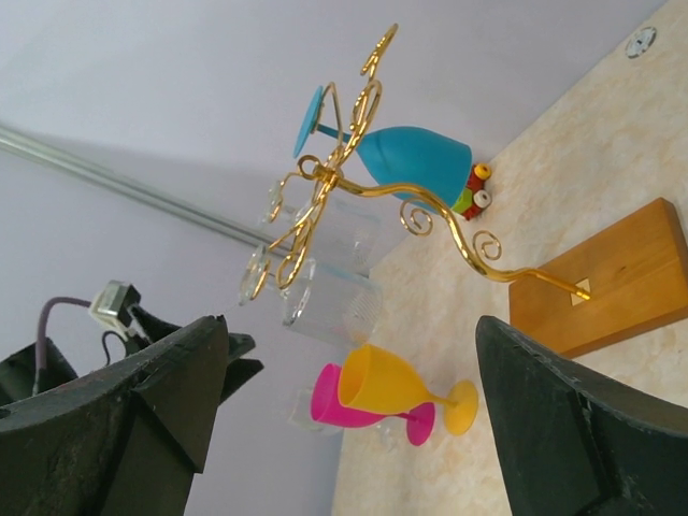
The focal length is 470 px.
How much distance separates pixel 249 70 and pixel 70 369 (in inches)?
20.45

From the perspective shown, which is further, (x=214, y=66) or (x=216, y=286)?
(x=216, y=286)

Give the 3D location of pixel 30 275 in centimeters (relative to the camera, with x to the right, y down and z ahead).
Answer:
(-58.0, 3.3, 87.5)

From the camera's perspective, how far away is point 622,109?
559mm

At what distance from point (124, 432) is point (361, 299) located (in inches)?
12.85

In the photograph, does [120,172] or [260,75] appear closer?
[260,75]

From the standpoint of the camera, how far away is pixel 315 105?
445mm

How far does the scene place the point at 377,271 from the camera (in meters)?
1.107

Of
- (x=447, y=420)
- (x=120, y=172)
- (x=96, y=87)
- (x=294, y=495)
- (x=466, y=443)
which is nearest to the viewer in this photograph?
(x=466, y=443)

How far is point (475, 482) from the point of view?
547mm

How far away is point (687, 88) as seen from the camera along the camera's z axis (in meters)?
0.480

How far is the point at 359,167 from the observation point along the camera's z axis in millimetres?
885

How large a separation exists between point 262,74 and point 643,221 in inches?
23.20

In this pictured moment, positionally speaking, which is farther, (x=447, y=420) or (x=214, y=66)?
(x=214, y=66)

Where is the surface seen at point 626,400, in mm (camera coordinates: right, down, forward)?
(50, 25, 79)

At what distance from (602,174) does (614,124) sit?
2.77 inches

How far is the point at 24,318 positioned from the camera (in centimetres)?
84.1

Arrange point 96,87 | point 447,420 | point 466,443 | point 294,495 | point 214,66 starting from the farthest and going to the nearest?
point 294,495, point 96,87, point 214,66, point 447,420, point 466,443

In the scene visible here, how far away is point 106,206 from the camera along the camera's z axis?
0.997 meters

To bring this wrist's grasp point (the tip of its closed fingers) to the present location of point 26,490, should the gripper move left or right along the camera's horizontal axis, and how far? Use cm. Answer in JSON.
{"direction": "left", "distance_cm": 4.2}

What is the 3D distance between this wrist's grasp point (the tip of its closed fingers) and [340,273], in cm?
26.6

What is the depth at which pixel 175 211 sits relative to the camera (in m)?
1.040

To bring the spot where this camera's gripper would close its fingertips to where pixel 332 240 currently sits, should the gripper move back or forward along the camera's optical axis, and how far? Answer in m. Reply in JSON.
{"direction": "forward", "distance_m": 0.328}

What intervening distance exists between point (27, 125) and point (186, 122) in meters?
0.340

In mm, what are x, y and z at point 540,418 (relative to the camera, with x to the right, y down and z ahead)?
(41, 34, 96)

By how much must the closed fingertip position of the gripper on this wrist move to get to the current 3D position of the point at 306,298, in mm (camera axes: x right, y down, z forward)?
(-32, 13, 245)

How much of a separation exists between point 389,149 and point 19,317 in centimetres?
75.9
